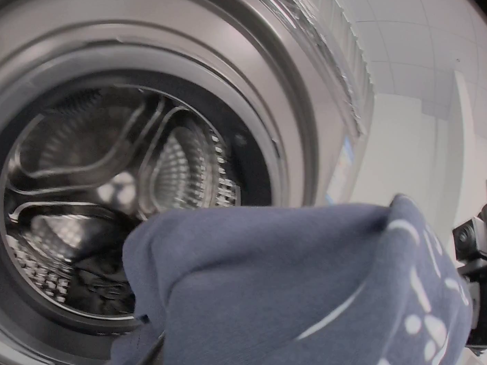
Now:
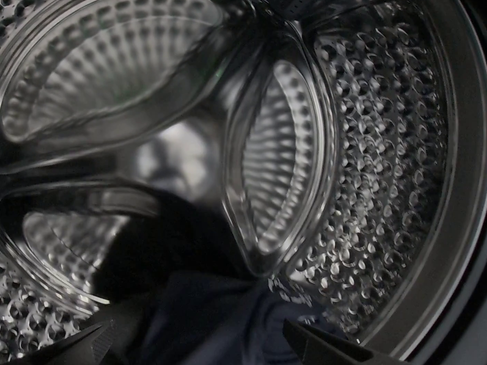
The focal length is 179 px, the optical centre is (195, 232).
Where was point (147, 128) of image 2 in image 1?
[105, 175]
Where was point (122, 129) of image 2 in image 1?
[91, 177]
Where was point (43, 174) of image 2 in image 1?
[46, 196]
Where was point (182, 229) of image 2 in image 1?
[120, 225]
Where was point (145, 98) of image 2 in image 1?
[102, 163]
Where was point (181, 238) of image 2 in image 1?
[120, 230]
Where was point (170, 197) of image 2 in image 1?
[114, 209]
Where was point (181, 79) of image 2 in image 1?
[119, 153]
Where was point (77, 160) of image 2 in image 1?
[68, 190]
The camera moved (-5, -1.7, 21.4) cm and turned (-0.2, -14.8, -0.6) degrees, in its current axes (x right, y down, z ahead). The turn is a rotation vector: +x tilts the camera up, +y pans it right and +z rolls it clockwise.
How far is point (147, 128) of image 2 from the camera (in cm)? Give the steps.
In image 1: (105, 175)
Lens distortion: too large to triangulate
Depth ~ 14.7 cm
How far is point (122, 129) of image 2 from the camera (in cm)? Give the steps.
In image 1: (91, 177)
Lens distortion: too large to triangulate
Depth ~ 14.5 cm
